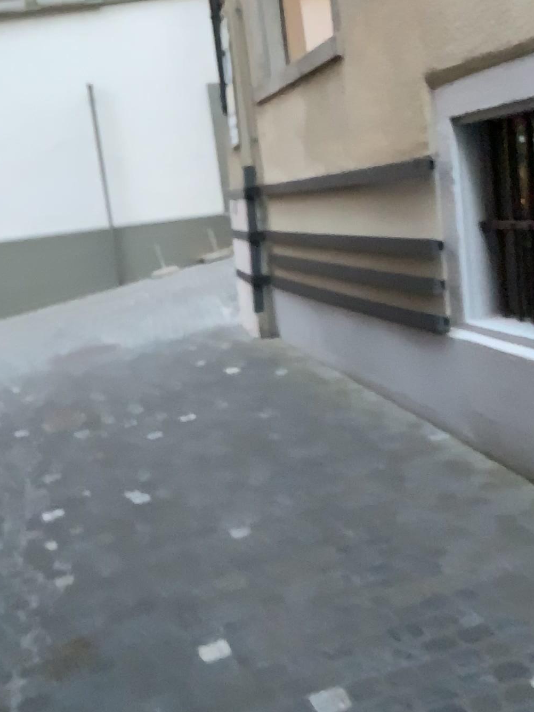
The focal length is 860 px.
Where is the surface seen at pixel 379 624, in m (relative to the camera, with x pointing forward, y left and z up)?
(2.61, -0.34, -0.82)

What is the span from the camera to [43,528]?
12.7 ft

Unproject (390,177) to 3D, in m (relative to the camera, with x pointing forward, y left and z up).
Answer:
(4.47, -0.65, 0.93)

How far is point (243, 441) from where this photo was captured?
4618mm

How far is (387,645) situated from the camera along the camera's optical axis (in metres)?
2.50

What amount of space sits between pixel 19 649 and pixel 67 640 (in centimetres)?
16

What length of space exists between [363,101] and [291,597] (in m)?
2.76

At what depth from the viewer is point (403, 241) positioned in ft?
14.4

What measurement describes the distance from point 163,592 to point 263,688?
0.77 meters

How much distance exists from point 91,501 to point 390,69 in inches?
99.6

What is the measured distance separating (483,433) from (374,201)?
1.55 meters

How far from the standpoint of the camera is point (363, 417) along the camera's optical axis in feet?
15.3

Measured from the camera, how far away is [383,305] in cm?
481

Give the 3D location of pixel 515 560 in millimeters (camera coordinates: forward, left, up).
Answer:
(2837, -817, -675)

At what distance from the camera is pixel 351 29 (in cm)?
454

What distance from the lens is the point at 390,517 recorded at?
3.37m

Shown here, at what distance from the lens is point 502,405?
11.9 feet
